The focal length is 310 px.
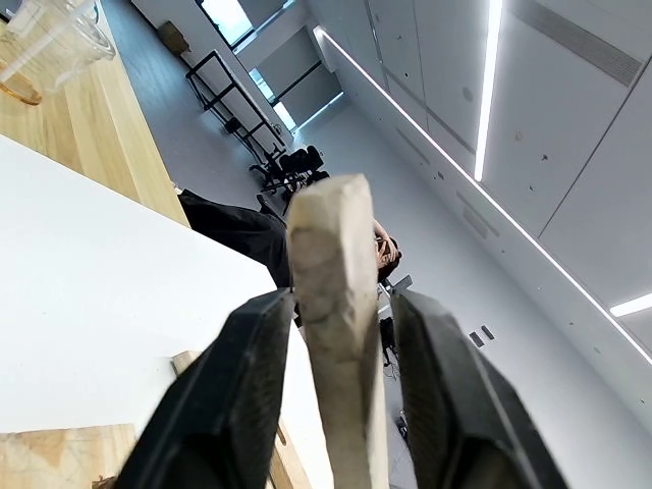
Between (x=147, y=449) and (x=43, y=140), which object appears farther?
(x=43, y=140)

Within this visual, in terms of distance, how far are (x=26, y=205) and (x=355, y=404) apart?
1.142 feet

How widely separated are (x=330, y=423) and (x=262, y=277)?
59.0cm

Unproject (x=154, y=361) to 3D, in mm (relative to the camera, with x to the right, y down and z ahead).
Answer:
(-170, 89, 291)

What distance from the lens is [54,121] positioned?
39.4 centimetres

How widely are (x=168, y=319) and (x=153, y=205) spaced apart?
9.30 inches

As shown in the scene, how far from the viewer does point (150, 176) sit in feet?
1.756

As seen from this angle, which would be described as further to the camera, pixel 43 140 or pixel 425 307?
pixel 43 140

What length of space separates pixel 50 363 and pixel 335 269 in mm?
253

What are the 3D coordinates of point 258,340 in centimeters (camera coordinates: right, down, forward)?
(-1.7, 1.6, 6.8)

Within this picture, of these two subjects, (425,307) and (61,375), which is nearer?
(425,307)

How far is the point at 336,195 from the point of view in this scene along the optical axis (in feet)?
0.223

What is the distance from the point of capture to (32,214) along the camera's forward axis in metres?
0.270

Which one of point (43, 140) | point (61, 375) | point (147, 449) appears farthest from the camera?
point (43, 140)

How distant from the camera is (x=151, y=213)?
433 millimetres

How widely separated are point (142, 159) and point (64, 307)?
1.281 feet

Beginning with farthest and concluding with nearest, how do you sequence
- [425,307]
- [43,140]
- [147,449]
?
[43,140]
[425,307]
[147,449]

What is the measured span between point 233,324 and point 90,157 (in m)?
0.491

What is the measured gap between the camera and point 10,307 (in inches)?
8.33

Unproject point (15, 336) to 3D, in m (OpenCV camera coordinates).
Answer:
(-0.213, 0.047, 0.203)

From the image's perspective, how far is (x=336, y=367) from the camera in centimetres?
7.9

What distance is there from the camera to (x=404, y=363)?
0.271ft

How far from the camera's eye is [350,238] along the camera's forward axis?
0.230ft
